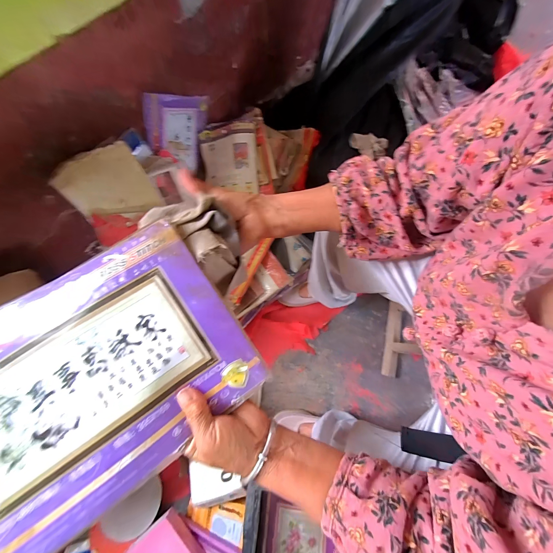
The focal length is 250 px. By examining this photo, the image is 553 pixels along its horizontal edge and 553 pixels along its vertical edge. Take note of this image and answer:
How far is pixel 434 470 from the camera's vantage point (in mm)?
243

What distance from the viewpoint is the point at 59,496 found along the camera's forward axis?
0.692 ft

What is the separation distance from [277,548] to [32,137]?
108.8 centimetres

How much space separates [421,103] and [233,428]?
884mm

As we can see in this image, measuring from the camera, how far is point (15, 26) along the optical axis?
461mm

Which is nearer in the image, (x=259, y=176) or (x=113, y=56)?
(x=113, y=56)

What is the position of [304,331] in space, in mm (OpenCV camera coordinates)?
(83, 164, 750)

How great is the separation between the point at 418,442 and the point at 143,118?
0.935 meters

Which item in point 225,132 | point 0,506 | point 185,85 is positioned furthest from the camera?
point 225,132

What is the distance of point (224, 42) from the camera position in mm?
742

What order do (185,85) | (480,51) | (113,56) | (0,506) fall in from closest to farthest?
(0,506) < (113,56) < (185,85) < (480,51)

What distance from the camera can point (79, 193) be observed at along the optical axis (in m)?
0.664

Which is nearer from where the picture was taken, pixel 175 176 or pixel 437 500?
pixel 437 500

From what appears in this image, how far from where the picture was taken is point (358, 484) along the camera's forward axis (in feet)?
0.746

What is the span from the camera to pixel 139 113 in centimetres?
69.1

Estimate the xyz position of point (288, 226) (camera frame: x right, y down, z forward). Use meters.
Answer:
(0.016, -0.065, 0.325)

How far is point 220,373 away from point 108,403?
10.1 centimetres

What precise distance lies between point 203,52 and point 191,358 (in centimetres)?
86.7

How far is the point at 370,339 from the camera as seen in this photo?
743mm

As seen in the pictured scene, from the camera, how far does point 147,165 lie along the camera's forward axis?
725mm

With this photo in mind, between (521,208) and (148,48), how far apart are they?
32.93 inches

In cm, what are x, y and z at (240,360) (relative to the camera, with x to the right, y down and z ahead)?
(-3.8, 8.7, 26.1)
